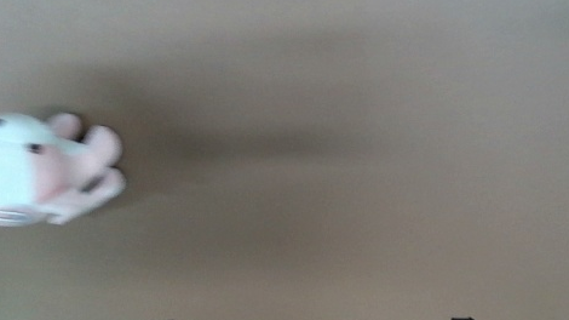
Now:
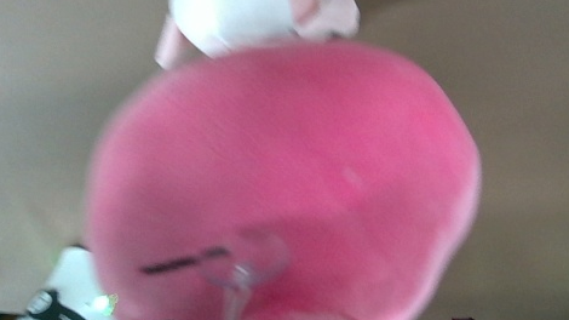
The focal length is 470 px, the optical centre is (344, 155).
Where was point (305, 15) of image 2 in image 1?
[45, 197]
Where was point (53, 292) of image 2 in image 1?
out of view
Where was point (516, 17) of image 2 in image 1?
[237, 218]
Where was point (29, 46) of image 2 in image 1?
out of view
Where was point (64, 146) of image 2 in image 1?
out of view
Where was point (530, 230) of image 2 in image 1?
out of view
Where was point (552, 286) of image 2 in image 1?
out of view
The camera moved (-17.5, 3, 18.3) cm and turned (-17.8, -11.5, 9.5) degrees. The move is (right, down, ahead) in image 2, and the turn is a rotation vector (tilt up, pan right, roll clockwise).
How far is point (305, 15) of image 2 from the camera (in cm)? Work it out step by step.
In image 1: (45, 197)
Lens distortion: small
Without the rotation = (45, 197) rotated by (17.8, 11.5, -9.5) degrees = (161, 90)
Disparity in x = 161 - 305 = -144 px
Pixels from centre = 161 - 344 = -183 px
Depth = (focal length * move right - pixels from centre * move ahead) / disparity = (470 * (-17.5) - (-183) * 18.3) / (-144) = (-8225 - (-3348.9)) / (-144) = -4876.1 / (-144) = 33.9 cm
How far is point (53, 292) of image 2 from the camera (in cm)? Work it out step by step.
In image 1: out of view, so can't triangulate
Depth by eye ≈ 72.7 cm
